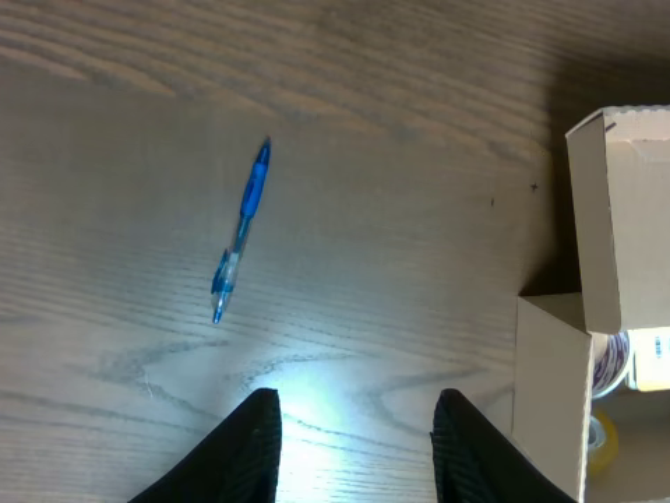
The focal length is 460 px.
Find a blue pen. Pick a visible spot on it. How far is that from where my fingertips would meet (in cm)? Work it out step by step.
Where the fingertips would meet: at (348, 413), depth: about 9.5 cm
Blue pen: at (228, 270), depth: about 35.1 cm
Ahead = object depth - fingertip depth = 35.1 - 9.5 = 25.6 cm
Right of the fingertips: about -9.6 cm
Down from the fingertips: about -2.0 cm
Total distance = sqrt(ahead^2 + right^2 + down^2) = sqrt(25.6^2 + (-9.6)^2 + (-2.0)^2) = 27.4 cm
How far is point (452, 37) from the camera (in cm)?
34.8
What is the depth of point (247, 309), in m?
0.363
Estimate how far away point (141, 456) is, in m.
0.372
